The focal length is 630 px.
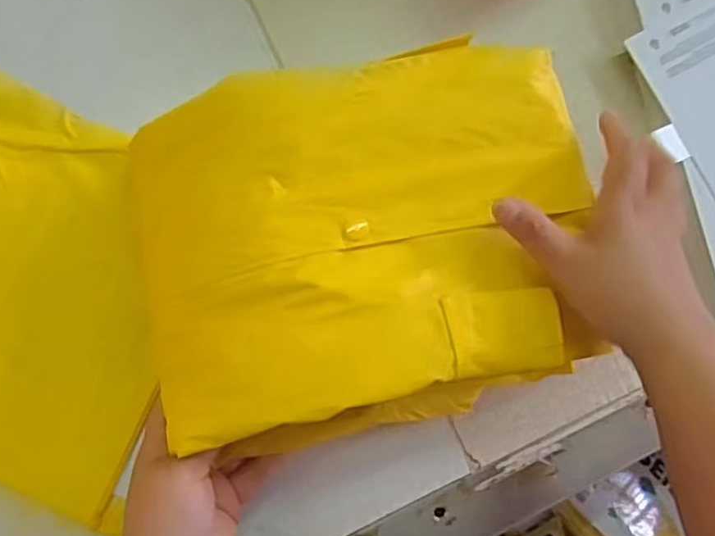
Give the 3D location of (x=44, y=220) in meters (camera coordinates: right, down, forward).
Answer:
(-0.231, -0.035, 0.448)

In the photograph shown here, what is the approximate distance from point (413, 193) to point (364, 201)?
30 mm

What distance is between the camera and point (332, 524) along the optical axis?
0.458m

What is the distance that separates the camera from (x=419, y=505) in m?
0.466

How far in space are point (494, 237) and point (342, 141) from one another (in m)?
0.107

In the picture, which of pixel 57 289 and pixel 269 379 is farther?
pixel 57 289

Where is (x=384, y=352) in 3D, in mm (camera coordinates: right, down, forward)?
(13, 46, 343)

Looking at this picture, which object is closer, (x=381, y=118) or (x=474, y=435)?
(x=381, y=118)

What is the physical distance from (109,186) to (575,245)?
1.056ft

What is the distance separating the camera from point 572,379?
19.95 inches

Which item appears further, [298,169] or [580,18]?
[580,18]

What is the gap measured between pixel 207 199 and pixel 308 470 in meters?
0.217

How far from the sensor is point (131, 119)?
0.473m

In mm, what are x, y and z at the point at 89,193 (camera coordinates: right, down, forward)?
(-200, -55, 456)

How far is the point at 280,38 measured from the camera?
0.507 meters

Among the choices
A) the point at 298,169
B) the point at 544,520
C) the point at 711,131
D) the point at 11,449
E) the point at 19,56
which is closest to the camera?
the point at 298,169

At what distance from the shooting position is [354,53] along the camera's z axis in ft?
1.701

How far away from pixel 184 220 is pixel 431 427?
242mm

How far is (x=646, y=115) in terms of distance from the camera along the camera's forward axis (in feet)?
1.803

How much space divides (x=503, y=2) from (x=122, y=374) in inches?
16.97

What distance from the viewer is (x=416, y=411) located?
429 millimetres

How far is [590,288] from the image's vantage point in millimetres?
357

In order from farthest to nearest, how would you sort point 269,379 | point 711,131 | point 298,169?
point 711,131 > point 298,169 > point 269,379
